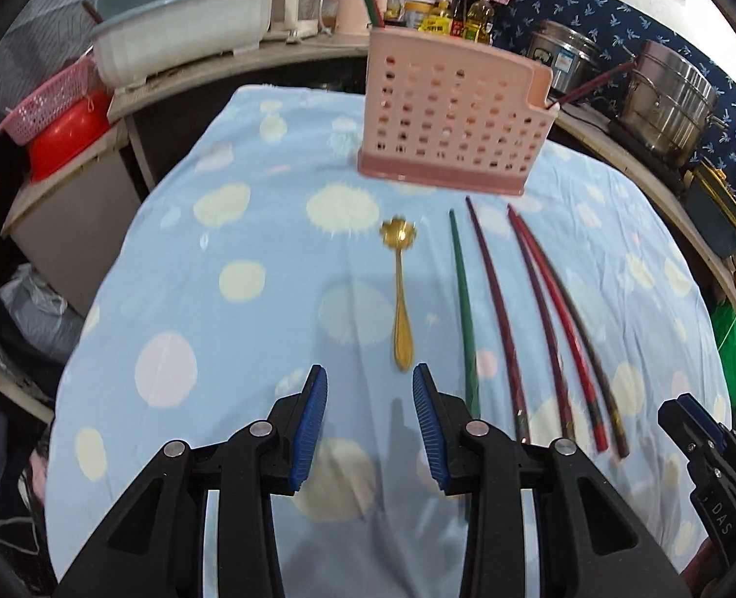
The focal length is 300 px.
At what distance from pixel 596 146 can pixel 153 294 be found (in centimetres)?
76.1

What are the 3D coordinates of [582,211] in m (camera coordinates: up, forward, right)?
(0.105, 0.287, 0.262)

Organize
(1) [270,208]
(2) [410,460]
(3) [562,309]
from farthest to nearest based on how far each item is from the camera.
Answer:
(1) [270,208], (3) [562,309], (2) [410,460]

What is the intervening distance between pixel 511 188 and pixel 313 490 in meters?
0.317

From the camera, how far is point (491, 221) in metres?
0.252

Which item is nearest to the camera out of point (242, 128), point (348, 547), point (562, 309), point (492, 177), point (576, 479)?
point (576, 479)

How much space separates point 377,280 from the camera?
8.03 inches

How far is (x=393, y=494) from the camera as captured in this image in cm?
12.8

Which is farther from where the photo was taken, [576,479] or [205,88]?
[205,88]

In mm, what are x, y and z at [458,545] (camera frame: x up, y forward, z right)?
(-128, 111, 47)

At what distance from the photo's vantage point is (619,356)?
0.184 m

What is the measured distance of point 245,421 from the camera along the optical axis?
0.466 ft

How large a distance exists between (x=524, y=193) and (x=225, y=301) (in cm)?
31.0

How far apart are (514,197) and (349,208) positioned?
7.02 inches

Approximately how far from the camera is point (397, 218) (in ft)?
0.745

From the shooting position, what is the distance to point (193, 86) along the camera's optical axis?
0.346m

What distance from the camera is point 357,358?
17.2cm

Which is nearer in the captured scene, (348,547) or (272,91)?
(348,547)

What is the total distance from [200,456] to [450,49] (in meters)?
0.277

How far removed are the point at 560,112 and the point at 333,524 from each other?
0.853m

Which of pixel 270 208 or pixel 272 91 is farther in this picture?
pixel 272 91

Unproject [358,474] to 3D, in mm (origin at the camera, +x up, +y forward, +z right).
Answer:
(-89, 133, -5)

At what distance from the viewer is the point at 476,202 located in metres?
0.266
